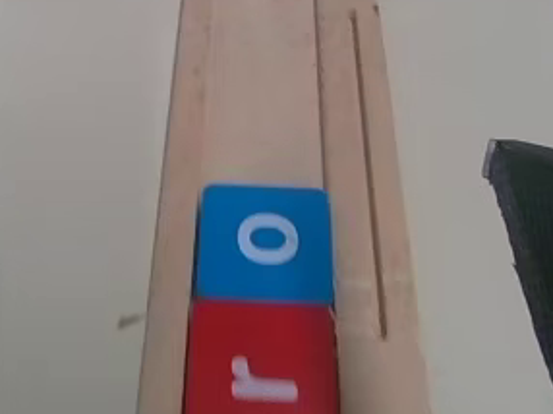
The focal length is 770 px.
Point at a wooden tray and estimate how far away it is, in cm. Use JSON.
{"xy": [279, 95], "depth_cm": 20.4}
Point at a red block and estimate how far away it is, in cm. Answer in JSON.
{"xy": [261, 360], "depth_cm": 15.2}
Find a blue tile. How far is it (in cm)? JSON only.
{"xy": [267, 238], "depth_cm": 17.0}
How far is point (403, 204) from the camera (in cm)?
18.2
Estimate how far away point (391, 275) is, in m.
0.169
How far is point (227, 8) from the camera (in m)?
0.227
